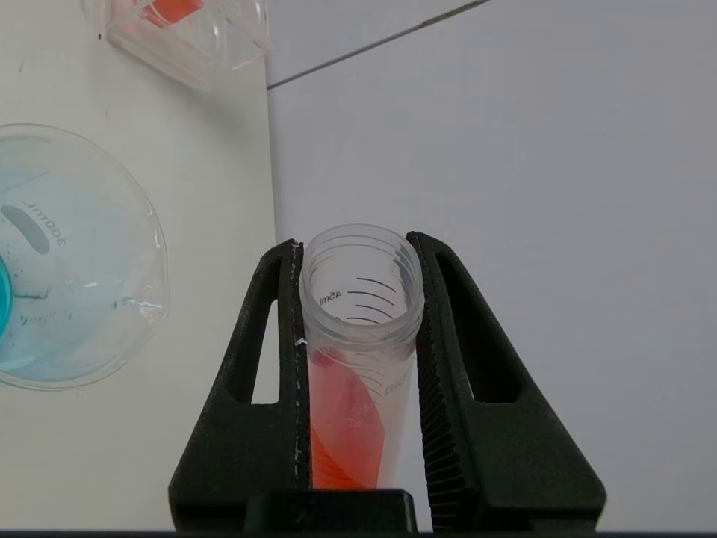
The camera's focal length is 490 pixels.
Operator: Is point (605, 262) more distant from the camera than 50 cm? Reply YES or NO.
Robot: NO
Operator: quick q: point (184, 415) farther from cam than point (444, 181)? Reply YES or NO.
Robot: NO
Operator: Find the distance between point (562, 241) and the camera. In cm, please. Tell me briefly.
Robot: 33.8 cm, roughly.
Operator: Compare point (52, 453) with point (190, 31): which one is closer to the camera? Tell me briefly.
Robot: Closer: point (52, 453)
